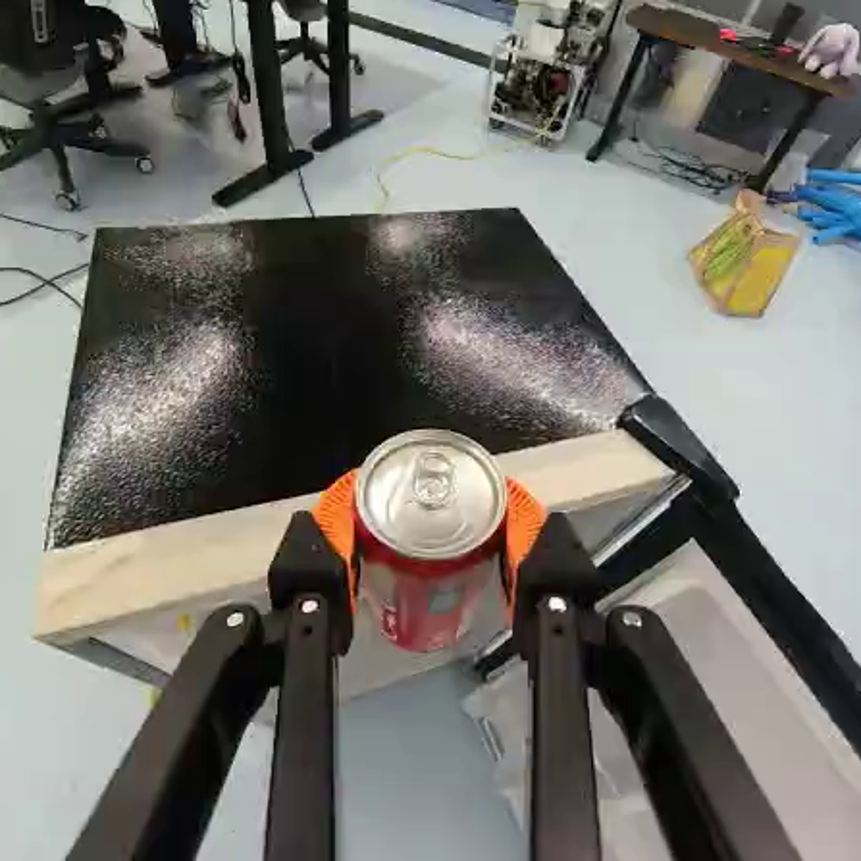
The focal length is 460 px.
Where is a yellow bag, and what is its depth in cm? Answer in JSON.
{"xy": [744, 259], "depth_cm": 184.1}
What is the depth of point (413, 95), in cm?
286.5
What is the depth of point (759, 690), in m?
0.328
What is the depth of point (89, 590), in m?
0.268
